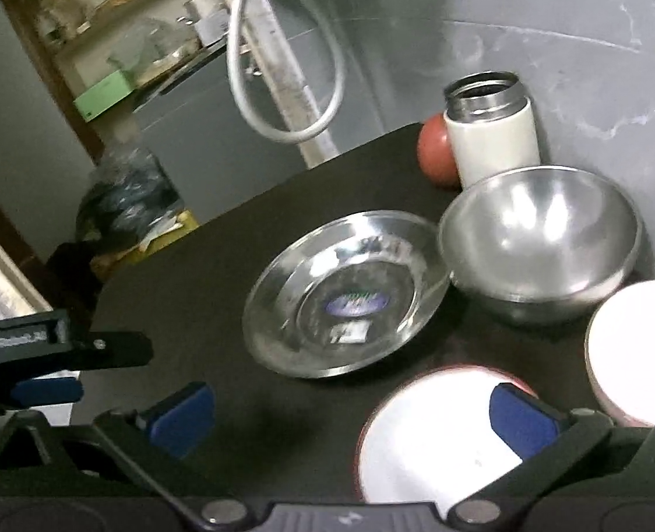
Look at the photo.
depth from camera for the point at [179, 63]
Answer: 1691 millimeters
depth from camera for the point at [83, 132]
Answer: 1704 millimeters
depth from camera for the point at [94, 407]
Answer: 360 millimeters
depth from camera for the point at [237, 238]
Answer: 487 millimeters
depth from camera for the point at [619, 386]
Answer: 156 millimeters
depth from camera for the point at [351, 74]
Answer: 709 millimeters
